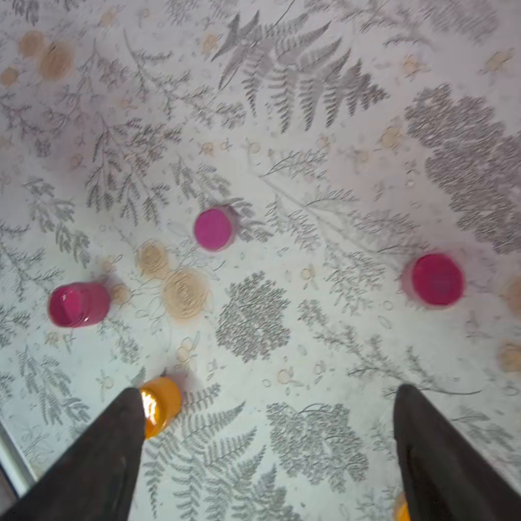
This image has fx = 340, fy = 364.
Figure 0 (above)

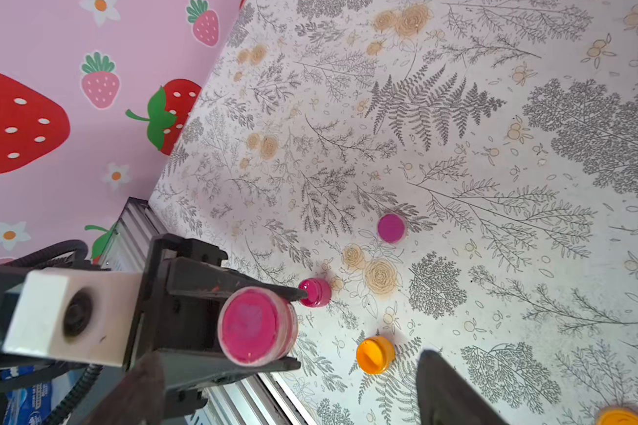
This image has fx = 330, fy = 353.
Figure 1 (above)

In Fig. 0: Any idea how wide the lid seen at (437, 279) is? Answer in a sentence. In reality, the lid seen at (437, 279) is 3.3 cm wide.
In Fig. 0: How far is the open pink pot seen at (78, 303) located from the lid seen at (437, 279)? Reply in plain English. Straight-line distance, the open pink pot seen at (78, 303) to the lid seen at (437, 279): 25.7 cm.
